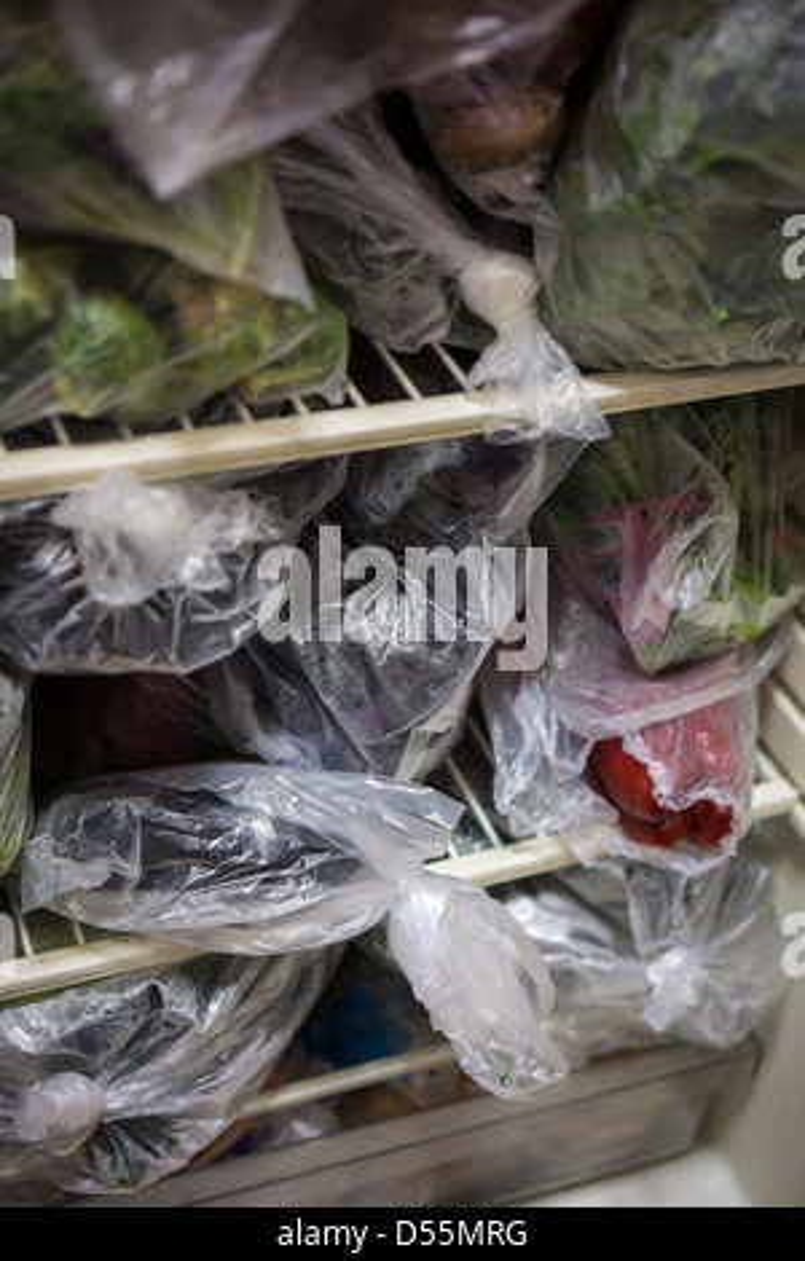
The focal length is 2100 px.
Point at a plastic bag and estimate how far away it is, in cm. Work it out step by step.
Position in the image: (301, 889)
Endpoints: (55, 803), (548, 980)
Span in pixels = √((548 − 55)² + (980 − 803)²) = 524 px
True span ≈ 27.2 cm
Distance from the camera = focal length × true span / span in pixels = 2100 × 27.2 / 524 = 109.0 cm
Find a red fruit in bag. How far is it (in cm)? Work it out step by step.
Position in the image: (629, 782)
Endpoints: (597, 744), (661, 822)
Span in pixels = √((661 − 597)² + (822 − 744)²) = 101 px
True span ≈ 5.5 cm
Distance from the camera = focal length × true span / span in pixels = 2100 × 5.5 / 101 = 114.4 cm
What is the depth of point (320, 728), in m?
1.110
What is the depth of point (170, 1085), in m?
1.153
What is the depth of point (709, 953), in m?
1.262
